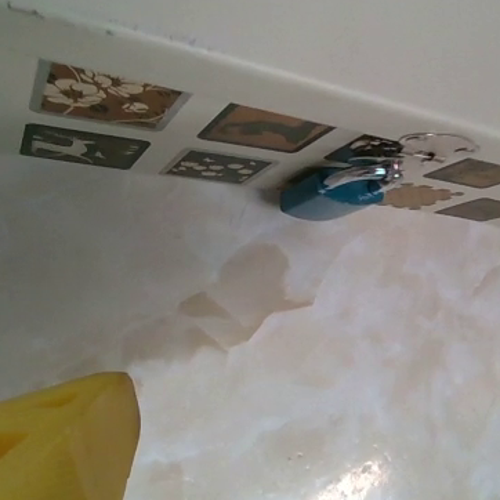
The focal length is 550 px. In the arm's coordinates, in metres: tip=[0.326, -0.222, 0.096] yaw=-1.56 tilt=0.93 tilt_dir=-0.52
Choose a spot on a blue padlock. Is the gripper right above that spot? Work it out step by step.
Blue padlock: pixel (332, 194)
Going straight down, the gripper lands at: (179, 392)
Gap right in the picture ≈ 0.030 m
Gap up in the picture ≈ 0.057 m
Picture right, in the arm's axes = (cos(yaw), sin(yaw)) = (cos(-1.56), sin(-1.56)) = (0.011, -1.000)
Picture up, in the arm's axes = (-sin(yaw), cos(yaw)) = (1.000, 0.011)
Move = gap right · picture right + gap up · picture up = 0.030 · (0.011, -1.000) + 0.057 · (1.000, 0.011) = (0.057, -0.029) m
Goal = tip + move = (0.326, -0.222) + (0.057, -0.029) = (0.383, -0.251) m
Distance to move = √(0.057² + (-0.029)²) = 0.064 m
Lined up (within 0.02 m)? 0.064 ≥ 0.02, so no
